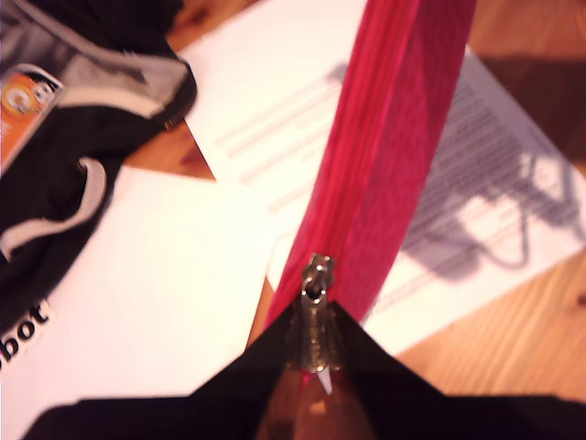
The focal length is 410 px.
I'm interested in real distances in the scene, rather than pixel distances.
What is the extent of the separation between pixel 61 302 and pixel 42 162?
11.7 cm

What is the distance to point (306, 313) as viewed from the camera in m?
0.112

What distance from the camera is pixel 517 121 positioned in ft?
0.927

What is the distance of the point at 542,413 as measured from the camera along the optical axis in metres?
0.054

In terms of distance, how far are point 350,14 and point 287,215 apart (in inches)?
6.85

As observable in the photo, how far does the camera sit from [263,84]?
1.090 ft

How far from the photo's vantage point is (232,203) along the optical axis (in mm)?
308

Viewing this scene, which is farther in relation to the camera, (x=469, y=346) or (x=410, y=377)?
(x=469, y=346)

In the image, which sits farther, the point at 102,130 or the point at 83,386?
the point at 102,130

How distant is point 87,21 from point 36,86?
0.068 meters

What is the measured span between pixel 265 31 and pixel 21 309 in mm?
288

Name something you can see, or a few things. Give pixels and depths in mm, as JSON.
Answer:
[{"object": "zipper", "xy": [315, 315], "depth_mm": 111}]

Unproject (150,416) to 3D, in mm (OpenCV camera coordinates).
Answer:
(-20, 26, 56)

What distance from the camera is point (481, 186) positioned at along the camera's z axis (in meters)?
0.275

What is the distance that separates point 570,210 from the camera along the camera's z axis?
26.0 centimetres

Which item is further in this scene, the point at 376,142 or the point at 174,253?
the point at 174,253

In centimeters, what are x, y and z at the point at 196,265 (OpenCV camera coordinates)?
(-7.5, 2.9, 30.0)

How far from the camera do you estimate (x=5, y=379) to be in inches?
11.96
